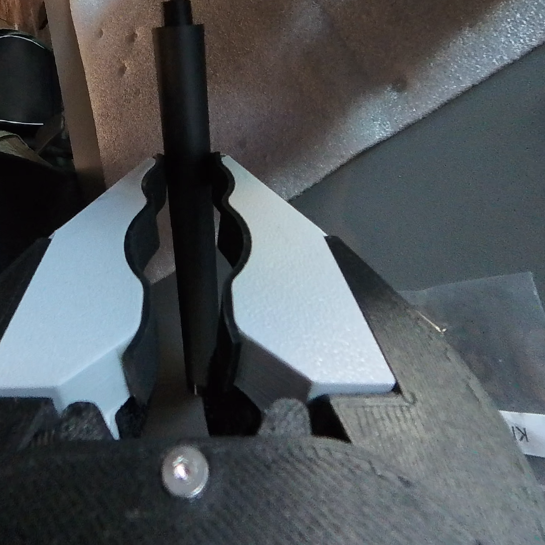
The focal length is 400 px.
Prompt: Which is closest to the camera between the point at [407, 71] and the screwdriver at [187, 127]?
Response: The nearer one is the screwdriver at [187, 127].

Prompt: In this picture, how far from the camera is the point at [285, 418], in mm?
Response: Maybe 66 millimetres.

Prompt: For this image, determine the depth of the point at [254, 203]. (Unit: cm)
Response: It's roughly 11 centimetres from the lens.

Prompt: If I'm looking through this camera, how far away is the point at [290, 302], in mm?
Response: Somewhere near 83 millimetres.

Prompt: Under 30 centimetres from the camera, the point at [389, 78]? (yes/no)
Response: yes

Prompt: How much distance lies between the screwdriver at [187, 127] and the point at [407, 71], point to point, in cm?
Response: Roughly 8 centimetres in a straight line.

